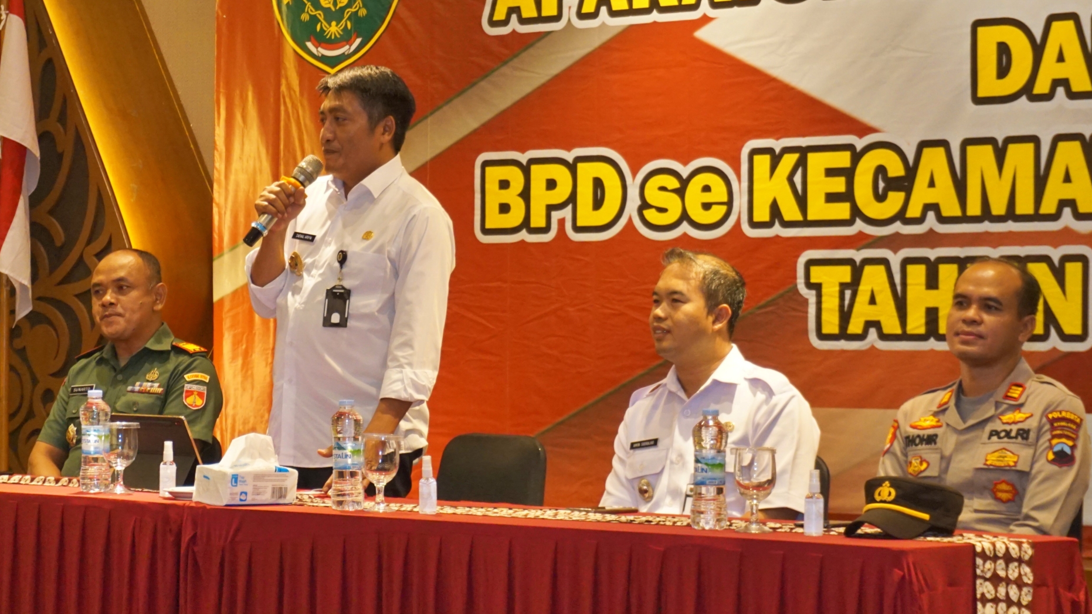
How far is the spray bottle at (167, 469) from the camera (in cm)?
702.4
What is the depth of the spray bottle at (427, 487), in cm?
634.0
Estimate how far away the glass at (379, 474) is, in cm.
643.0
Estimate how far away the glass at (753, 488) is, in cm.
584.0
